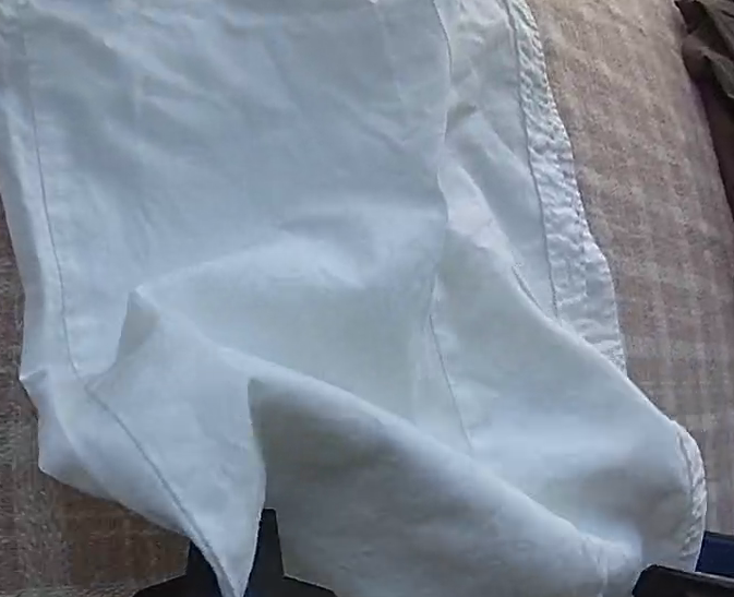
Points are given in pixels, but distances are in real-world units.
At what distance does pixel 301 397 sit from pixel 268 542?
0.099 feet

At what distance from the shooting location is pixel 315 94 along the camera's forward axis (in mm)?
178

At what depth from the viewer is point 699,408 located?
0.326 meters

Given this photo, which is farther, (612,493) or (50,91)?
(612,493)

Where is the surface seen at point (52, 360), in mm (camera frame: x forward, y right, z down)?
(123, -62, 12)

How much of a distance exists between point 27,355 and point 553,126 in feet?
0.757

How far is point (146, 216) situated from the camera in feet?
0.474

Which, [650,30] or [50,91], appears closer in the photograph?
[50,91]

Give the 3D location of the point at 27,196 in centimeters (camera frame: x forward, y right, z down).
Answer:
(13.2, -7.3, -2.3)

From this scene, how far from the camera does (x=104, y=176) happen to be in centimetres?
14.2

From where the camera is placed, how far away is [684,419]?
1.022 feet

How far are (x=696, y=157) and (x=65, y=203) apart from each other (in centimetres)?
38.2

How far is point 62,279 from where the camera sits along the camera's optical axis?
0.428 ft

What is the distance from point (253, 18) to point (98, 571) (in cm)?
14.6

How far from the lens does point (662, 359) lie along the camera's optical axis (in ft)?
1.018

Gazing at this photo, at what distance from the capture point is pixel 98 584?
0.128 m

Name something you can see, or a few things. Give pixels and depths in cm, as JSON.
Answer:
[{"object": "white button-up shirt", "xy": [249, 104], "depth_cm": 16.6}]

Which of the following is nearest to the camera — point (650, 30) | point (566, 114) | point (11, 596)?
point (11, 596)
